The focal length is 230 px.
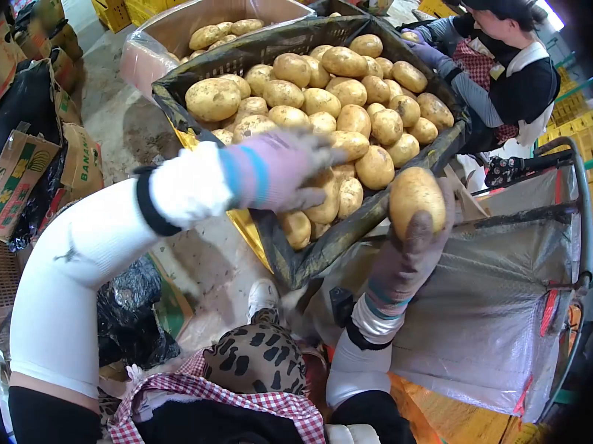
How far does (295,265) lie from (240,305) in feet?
1.599

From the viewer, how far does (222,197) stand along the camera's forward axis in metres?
0.180

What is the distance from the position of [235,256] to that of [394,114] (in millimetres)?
592

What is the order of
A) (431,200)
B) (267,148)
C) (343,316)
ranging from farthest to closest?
1. (343,316)
2. (267,148)
3. (431,200)

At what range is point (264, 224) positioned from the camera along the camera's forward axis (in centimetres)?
27.4

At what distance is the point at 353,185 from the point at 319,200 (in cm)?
10.9

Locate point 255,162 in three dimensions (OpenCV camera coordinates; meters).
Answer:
(-0.036, -0.053, 0.198)

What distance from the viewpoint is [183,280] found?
25.85 inches

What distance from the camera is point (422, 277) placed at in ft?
0.690

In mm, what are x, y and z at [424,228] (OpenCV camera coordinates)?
(114, 6, 179)

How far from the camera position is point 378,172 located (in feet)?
1.245

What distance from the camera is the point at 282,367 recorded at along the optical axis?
0.239m

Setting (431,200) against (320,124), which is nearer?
(431,200)

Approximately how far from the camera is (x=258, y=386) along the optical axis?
207 millimetres

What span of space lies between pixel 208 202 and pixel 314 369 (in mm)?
696

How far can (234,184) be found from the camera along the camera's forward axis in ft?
0.605

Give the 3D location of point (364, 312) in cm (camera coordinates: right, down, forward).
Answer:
(9.1, 11.9, 27.4)

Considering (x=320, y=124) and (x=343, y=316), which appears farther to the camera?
(x=320, y=124)

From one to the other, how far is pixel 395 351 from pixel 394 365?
0.033 metres

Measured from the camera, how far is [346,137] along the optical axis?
0.354 metres

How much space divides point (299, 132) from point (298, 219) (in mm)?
121

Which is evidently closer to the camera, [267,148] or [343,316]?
[267,148]

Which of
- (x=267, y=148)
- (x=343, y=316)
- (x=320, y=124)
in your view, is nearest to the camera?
(x=267, y=148)
